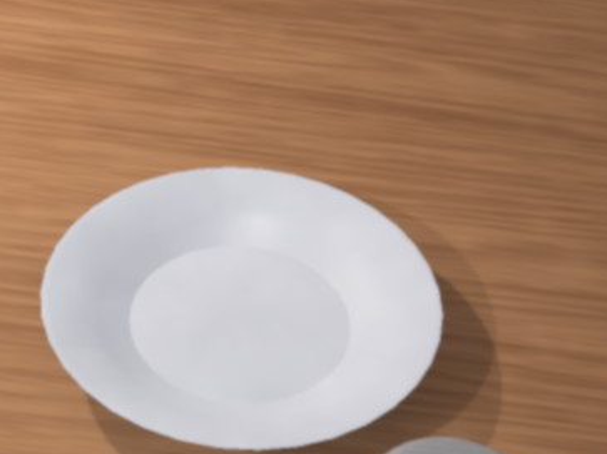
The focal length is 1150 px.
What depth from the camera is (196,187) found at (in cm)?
59.1

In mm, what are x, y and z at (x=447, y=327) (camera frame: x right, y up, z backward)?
(69, -49, -558)

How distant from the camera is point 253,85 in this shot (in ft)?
2.295

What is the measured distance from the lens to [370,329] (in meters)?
0.541

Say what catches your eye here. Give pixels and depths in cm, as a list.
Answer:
- plate (241, 307): 54.9 cm

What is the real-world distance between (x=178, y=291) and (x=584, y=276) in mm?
209

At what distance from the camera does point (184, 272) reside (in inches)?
22.19

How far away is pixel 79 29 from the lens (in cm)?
73.0

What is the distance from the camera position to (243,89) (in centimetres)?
69.6

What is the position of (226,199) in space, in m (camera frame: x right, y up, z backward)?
(-0.040, 0.014, -0.592)

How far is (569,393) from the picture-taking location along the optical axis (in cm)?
53.3

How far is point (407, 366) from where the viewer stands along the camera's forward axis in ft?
1.671
